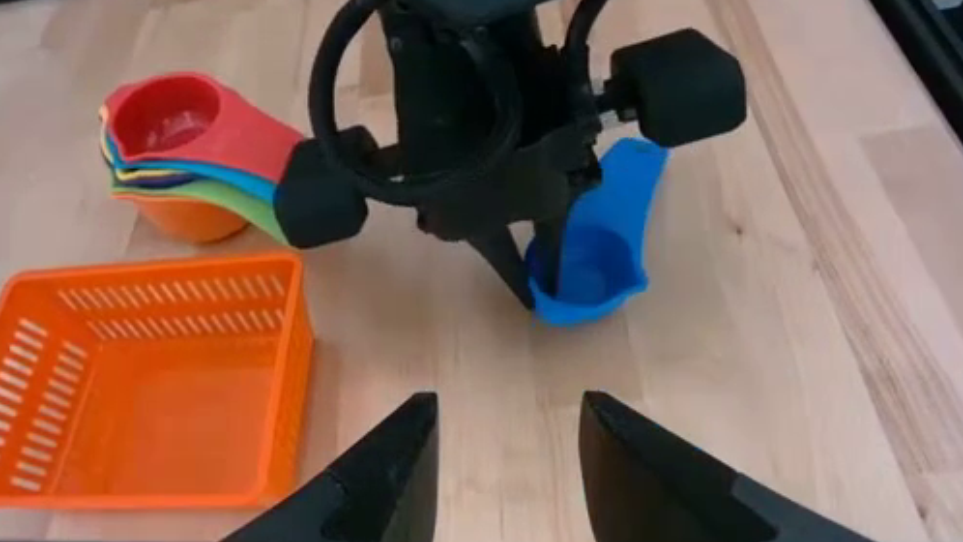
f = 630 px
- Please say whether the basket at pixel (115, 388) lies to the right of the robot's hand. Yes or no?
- No
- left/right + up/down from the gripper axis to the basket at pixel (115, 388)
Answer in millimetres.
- Go 186 millimeters to the left and 96 millimeters down.
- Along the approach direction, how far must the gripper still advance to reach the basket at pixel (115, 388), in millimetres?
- Estimated 195 millimeters.
